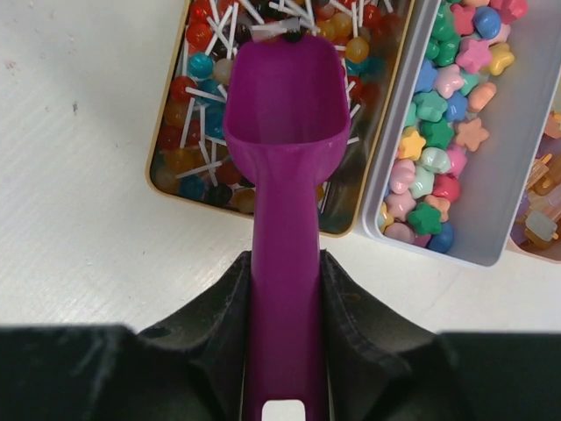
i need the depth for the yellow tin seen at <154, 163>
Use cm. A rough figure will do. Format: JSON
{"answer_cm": 20}
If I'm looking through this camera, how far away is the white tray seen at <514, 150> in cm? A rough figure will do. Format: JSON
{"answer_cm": 24}
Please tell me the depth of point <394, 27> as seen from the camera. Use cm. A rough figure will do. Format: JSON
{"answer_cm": 22}
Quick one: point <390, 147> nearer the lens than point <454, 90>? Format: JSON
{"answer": true}
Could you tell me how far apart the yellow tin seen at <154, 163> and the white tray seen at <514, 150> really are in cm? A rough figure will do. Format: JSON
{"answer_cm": 23}
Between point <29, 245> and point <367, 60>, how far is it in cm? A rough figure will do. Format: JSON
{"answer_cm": 22}
